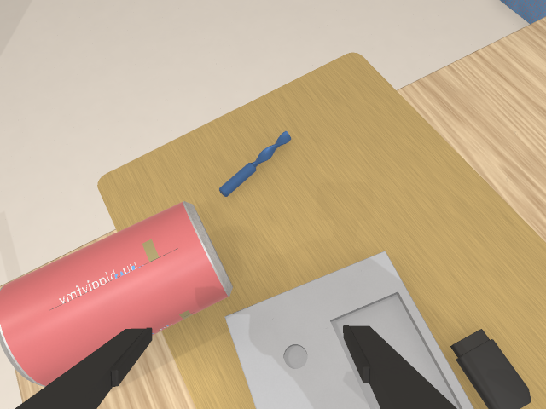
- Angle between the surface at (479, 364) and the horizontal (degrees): 0
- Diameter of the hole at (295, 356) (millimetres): 14
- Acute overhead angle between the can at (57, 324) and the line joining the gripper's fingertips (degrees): 26
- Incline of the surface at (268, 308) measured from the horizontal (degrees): 0
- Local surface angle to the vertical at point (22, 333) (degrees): 68
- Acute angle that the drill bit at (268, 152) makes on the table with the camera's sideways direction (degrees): 45
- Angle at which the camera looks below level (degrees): 61
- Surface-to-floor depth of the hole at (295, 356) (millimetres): 4
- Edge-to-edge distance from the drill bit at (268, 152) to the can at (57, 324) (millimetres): 34
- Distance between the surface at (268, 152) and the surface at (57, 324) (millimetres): 187
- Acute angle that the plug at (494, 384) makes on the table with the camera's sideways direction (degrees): 64
